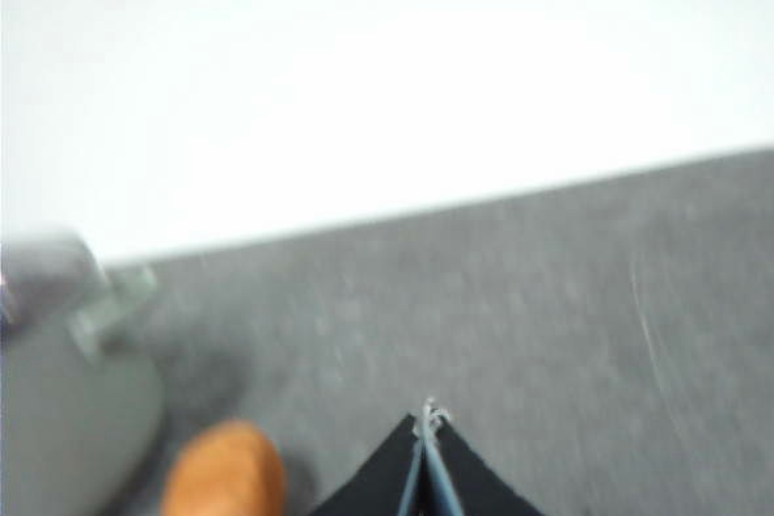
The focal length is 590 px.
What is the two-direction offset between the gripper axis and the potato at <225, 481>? 4.0 inches to the left and 4.5 inches down
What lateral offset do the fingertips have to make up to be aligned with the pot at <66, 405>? 7.9 inches to the left
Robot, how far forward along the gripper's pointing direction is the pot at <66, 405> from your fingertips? 6.7 inches
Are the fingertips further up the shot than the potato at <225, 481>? yes
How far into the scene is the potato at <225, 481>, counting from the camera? 11.8 inches
